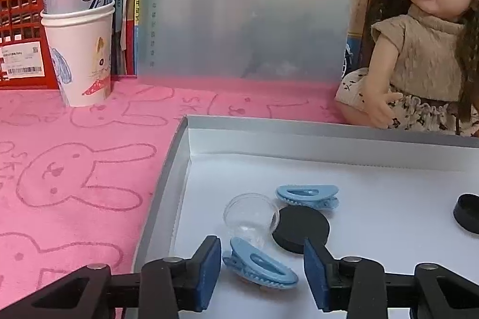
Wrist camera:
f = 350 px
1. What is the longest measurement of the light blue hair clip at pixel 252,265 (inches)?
1.3 inches
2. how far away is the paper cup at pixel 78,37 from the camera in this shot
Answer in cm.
27.1 centimetres
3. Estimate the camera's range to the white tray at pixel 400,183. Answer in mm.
249 millimetres
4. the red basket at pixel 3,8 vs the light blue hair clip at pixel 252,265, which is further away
the red basket
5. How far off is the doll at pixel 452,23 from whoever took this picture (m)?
0.273 metres
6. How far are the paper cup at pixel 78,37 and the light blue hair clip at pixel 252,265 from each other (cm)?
25.4 centimetres
